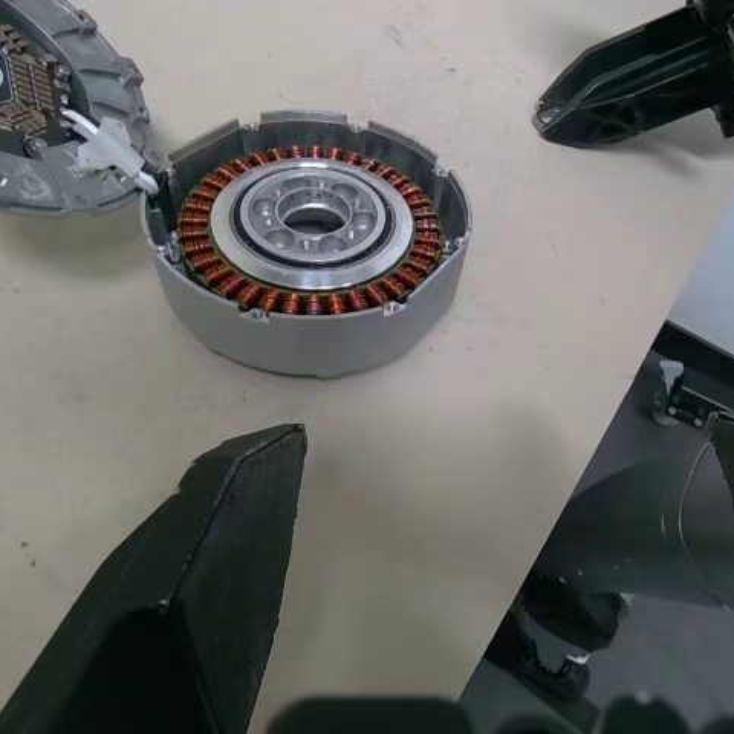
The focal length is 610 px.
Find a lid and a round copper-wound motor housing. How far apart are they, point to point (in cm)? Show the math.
Lid: at (49, 115), depth: about 15.5 cm
Round copper-wound motor housing: at (308, 233), depth: about 17.6 cm
Difference in the image plane: about 6.8 cm
Depth difference = 17.6 - 15.5 = 2.1 cm
Straight-line distance = sqrt(difference in the image plane^2 + depth difference^2) = sqrt(6.8^2 + 2.1^2) = 7.1 cm
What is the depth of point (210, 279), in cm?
15.5
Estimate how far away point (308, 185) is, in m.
0.179
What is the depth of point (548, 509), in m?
0.156
